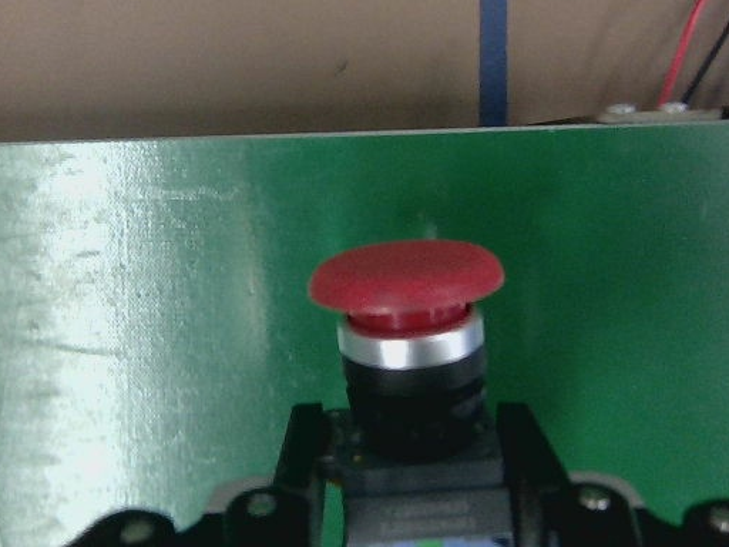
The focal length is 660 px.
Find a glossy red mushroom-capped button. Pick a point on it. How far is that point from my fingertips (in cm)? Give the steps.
Where the fingertips would meet: pixel (408, 443), depth ≈ 16.0 cm
Glossy red mushroom-capped button: pixel (400, 287), depth ≈ 13.4 cm
Forward = object depth - fingertip depth = 13.4 - 16.0 = -2.6 cm
Right of the fingertips ≈ -0.4 cm
Down from the fingertips ≈ -4.1 cm
Total distance = √(forward² + right² + down²) = √((-2.6)² + (-0.4)² + (-4.1)²) = 4.9 cm
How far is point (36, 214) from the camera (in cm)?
17.9
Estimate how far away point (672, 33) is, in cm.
24.2
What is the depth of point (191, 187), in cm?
17.8
